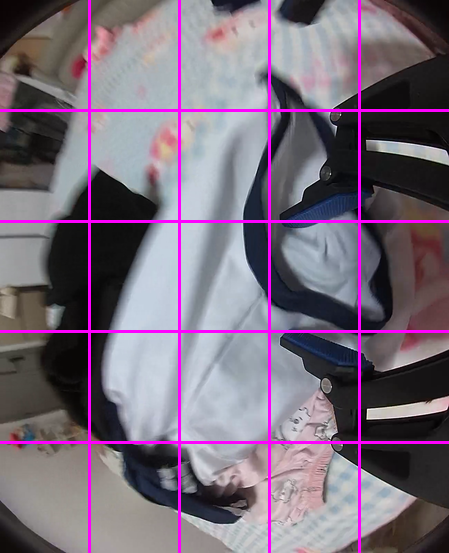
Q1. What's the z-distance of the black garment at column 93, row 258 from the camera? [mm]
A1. The black garment at column 93, row 258 sits about 191 mm away.

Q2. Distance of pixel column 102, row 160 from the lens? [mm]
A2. It's about 421 mm away.

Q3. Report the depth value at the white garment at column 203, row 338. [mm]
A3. 128 mm.

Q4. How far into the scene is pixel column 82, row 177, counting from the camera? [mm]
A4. Roughly 513 mm.

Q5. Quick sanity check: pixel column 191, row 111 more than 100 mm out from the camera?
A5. yes

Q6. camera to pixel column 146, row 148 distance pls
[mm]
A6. Around 300 mm.

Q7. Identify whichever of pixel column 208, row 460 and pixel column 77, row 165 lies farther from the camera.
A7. Probably pixel column 77, row 165.

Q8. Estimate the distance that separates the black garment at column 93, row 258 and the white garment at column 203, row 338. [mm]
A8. 154 mm or so.

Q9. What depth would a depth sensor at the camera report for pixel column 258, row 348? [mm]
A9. Estimated at 121 mm.

